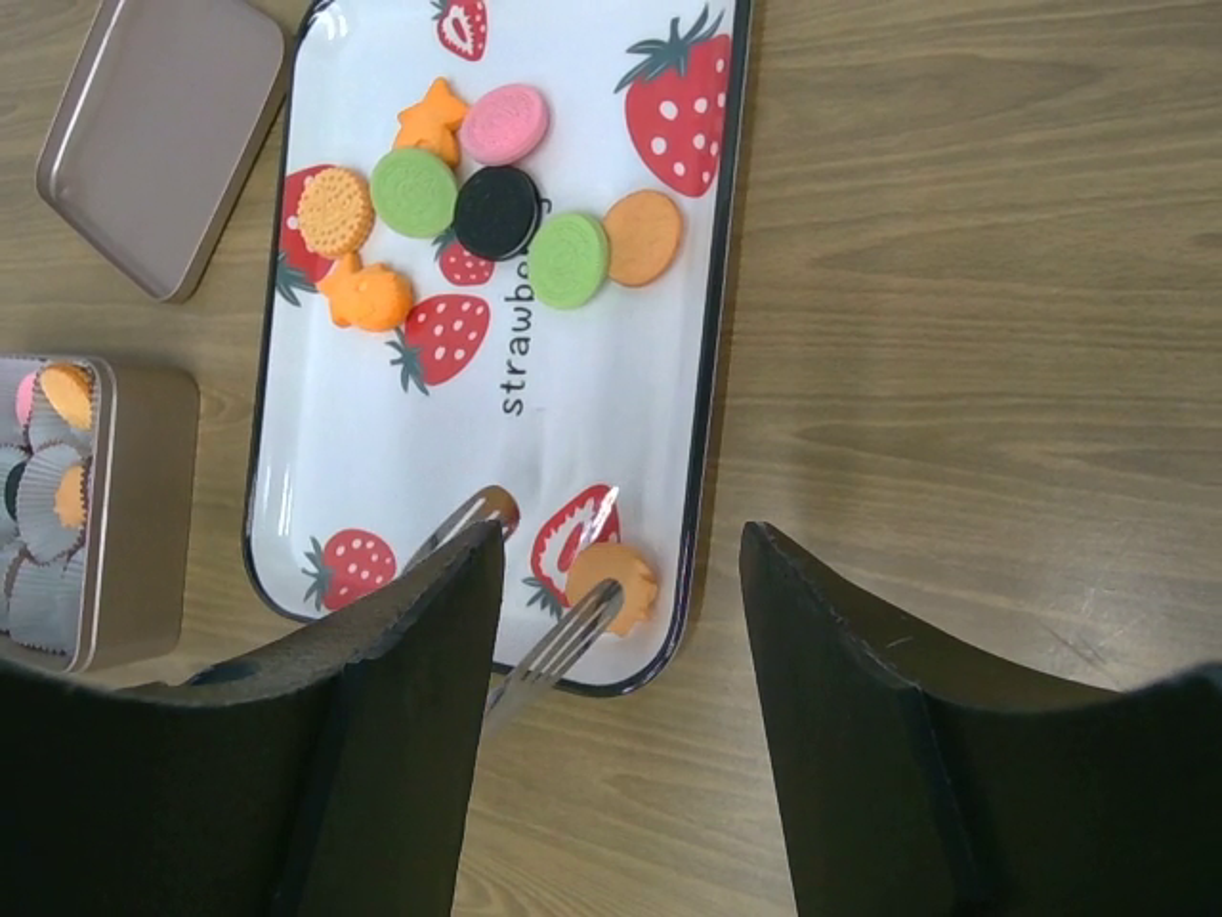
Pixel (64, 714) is 29.2 cm above the table.
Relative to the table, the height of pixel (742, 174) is 0.0 cm.
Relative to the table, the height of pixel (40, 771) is 29.2 cm.
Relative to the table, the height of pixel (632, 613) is 2.0 cm.
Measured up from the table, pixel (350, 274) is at 1.5 cm.
